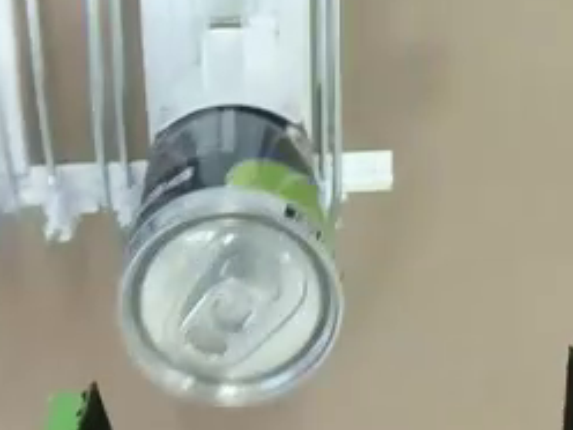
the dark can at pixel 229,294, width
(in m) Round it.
0.05 m.
